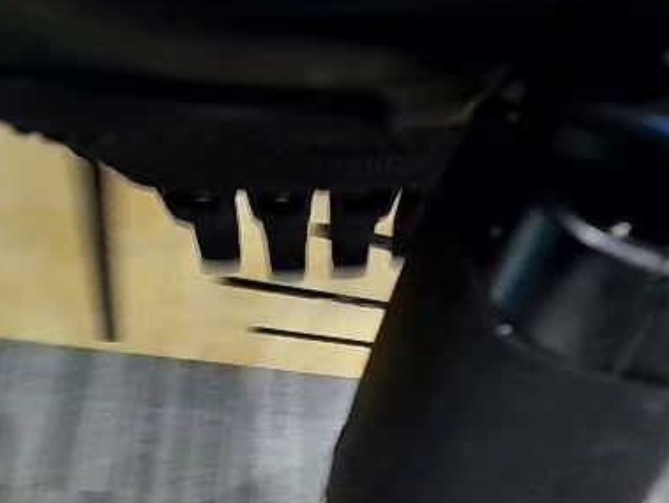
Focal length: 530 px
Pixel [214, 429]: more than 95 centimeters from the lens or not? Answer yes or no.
No
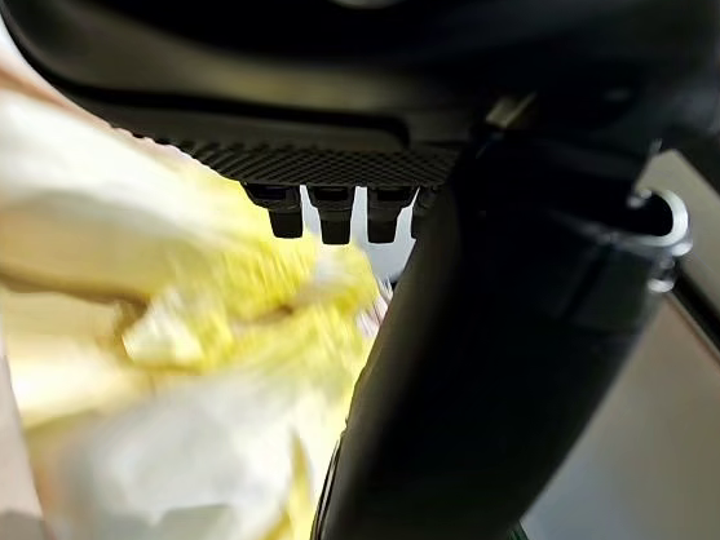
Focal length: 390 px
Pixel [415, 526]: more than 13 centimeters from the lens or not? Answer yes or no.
No
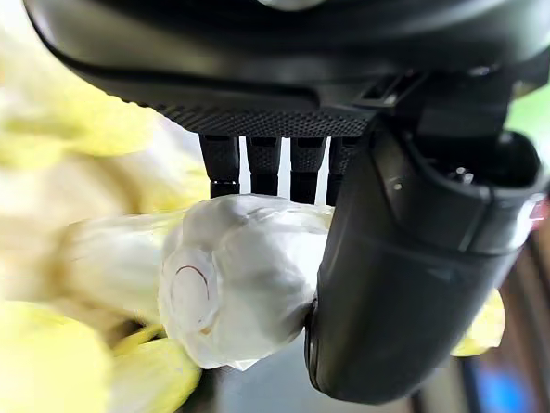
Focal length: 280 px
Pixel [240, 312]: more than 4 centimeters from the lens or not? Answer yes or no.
Yes
